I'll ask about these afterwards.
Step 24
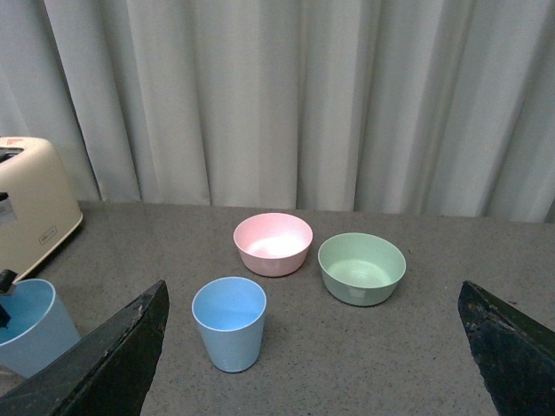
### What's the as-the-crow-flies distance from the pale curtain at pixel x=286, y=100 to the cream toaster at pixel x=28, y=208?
42.2 cm

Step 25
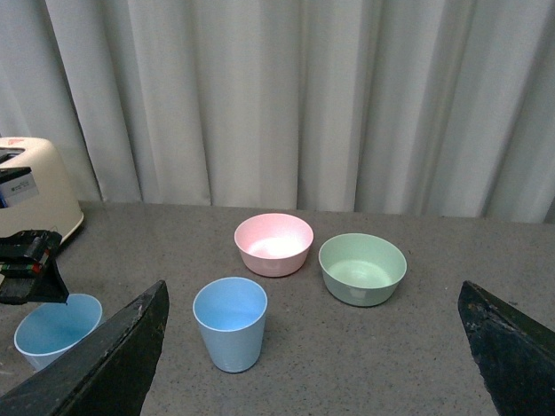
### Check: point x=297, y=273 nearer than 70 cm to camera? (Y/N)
Y

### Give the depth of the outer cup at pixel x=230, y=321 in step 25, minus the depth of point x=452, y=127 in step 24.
-22.1 cm

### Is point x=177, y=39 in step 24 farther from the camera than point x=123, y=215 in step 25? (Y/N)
N

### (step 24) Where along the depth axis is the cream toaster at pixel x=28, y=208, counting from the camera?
50.6 cm

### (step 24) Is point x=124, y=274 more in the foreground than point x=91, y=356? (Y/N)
N

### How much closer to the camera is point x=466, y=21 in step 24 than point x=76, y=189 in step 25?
15.4 cm

